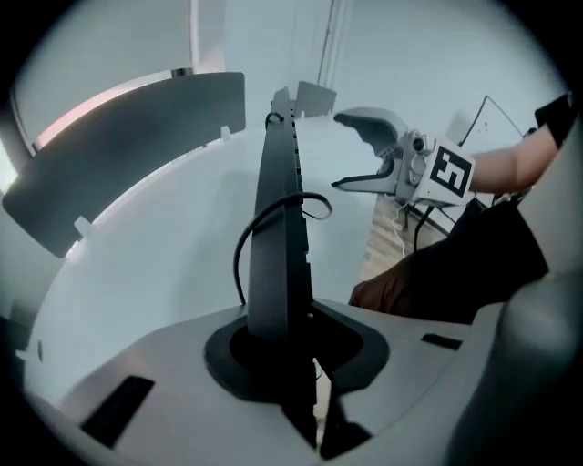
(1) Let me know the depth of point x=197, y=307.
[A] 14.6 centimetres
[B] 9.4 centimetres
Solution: A
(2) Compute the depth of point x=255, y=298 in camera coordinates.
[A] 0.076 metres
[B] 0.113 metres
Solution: A
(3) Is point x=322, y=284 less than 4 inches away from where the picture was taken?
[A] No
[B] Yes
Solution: A
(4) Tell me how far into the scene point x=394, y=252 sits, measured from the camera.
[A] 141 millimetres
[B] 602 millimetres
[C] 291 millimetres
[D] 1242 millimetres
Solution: D
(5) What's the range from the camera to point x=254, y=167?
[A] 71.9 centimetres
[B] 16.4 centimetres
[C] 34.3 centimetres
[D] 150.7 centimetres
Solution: C
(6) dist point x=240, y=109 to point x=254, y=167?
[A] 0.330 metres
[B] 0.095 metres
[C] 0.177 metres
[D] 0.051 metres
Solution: A
